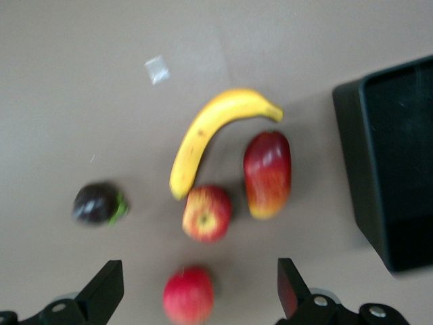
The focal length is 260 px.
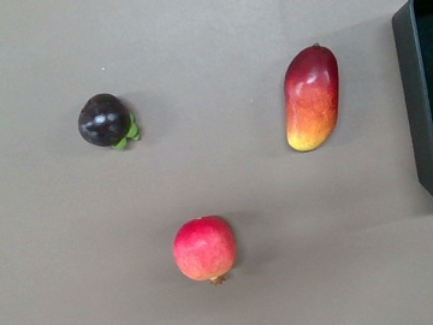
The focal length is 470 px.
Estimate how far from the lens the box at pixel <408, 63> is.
About 50.5 centimetres.

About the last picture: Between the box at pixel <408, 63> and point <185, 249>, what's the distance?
About 33.3 centimetres.

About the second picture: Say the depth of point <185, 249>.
About 55.9 centimetres.

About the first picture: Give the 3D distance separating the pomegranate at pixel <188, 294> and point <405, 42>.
About 44.8 centimetres.

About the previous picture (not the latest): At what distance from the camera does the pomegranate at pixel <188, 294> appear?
About 37.9 centimetres.

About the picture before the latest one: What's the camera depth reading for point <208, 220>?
About 34.7 centimetres.

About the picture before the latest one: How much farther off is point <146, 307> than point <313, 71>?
About 11.0 centimetres.

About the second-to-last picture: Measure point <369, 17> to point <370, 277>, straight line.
About 38.6 centimetres.

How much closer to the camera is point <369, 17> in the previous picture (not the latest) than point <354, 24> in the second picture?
22.6 centimetres.

